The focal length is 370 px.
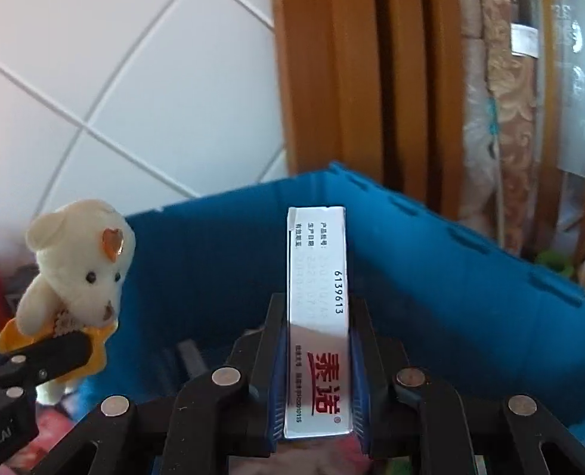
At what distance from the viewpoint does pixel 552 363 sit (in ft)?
0.89

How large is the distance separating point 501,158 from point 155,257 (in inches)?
38.02

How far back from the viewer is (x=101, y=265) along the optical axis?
0.466ft

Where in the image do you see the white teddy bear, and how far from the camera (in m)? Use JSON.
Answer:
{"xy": [78, 261], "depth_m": 0.135}

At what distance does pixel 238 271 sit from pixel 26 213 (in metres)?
0.51

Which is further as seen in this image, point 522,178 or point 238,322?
point 522,178

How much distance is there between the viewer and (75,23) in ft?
1.86

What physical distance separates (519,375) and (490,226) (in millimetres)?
867

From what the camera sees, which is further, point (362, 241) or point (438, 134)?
point (438, 134)

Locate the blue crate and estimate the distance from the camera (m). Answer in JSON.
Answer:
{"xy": [504, 309], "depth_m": 0.325}

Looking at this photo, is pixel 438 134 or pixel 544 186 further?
pixel 544 186

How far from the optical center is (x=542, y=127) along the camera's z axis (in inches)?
39.45

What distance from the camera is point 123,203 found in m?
0.76

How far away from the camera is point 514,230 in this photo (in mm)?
1070

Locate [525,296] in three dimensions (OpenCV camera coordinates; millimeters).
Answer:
(220, 61, 297)

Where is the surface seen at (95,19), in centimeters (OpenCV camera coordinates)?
(-42.0, -43.5, 58.2)

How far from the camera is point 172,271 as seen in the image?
1.976 feet

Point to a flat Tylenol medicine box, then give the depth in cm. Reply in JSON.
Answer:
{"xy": [316, 321], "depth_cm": 10.6}

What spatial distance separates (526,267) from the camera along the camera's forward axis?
0.968ft

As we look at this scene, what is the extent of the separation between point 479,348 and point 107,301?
378mm
